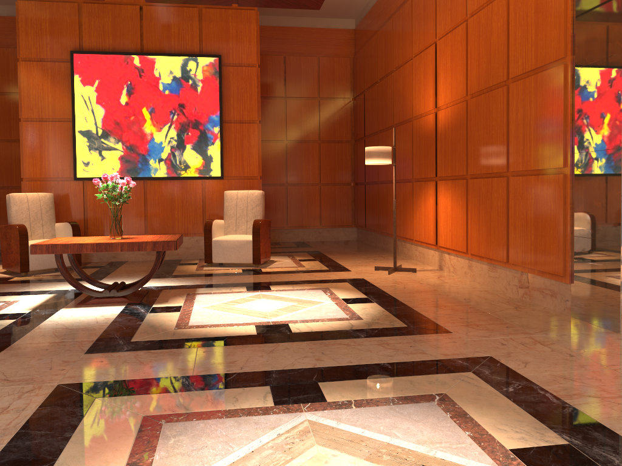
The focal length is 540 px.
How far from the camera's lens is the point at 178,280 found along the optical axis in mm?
5777

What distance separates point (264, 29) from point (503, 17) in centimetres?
597

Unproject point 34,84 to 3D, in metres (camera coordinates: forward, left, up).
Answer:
(7.21, 3.70, 1.71)

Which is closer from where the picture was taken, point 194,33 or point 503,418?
point 503,418

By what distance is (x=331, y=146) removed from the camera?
10.1 m

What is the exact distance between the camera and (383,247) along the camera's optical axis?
859 cm

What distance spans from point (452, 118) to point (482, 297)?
2083mm

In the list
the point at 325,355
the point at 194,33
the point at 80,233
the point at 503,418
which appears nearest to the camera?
the point at 503,418

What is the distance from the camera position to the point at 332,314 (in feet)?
13.5

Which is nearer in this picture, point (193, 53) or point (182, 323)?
point (182, 323)

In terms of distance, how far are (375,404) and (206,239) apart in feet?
15.5

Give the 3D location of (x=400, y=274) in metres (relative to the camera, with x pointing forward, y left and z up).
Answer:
(6.01, -1.00, -0.70)

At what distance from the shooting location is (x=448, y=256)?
6103 mm

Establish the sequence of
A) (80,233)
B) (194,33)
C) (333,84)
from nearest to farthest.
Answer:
(80,233), (194,33), (333,84)

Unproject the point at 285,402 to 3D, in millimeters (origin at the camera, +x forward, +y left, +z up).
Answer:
(2398, 112, -852)

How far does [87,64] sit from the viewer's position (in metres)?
7.25

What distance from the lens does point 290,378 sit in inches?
106

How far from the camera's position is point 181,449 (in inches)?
77.7

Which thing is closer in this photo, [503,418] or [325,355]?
[503,418]

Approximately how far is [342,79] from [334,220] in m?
2.65

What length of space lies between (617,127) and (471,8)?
2420 mm

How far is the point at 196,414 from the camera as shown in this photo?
7.47 ft

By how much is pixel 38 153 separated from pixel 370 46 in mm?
5326
